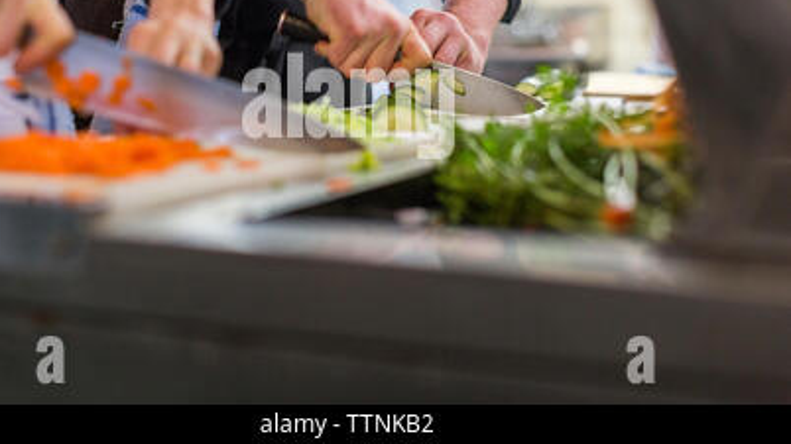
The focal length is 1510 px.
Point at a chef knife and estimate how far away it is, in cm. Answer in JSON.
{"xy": [176, 101], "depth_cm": 102.6}
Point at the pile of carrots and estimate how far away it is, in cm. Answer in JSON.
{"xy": [95, 156], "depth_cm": 93.7}
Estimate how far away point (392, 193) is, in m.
0.983
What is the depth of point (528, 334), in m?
0.787
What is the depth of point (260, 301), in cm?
81.7
